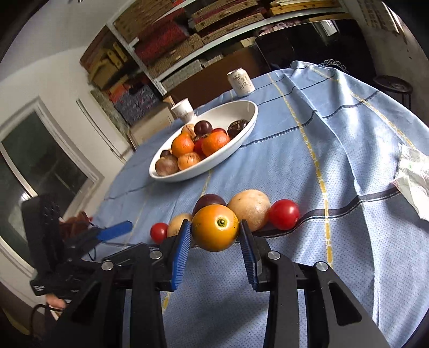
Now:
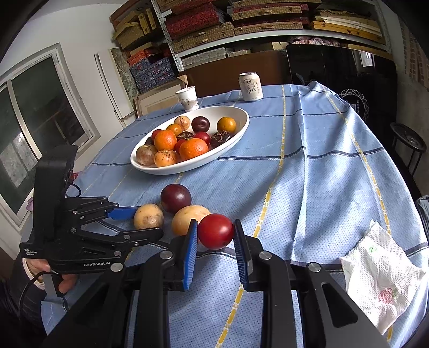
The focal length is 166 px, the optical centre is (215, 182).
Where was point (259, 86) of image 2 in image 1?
[248, 79]
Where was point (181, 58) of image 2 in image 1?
[160, 81]
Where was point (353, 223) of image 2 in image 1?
[386, 152]
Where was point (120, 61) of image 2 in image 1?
[102, 101]
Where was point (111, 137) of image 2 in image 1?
[115, 175]
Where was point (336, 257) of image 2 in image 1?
[388, 183]
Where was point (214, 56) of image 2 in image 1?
[191, 70]
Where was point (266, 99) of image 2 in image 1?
[259, 89]
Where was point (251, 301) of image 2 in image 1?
[342, 254]
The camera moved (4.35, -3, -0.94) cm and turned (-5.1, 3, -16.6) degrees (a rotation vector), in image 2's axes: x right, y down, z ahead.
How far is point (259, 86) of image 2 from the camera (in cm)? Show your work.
Same point in image 1: (248, 79)
Lens distortion: too large to triangulate
Estimated depth ≈ 42.6 cm
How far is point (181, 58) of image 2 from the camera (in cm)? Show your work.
Same point in image 1: (160, 81)
Lens distortion: too large to triangulate
Estimated depth ≈ 115.0 cm
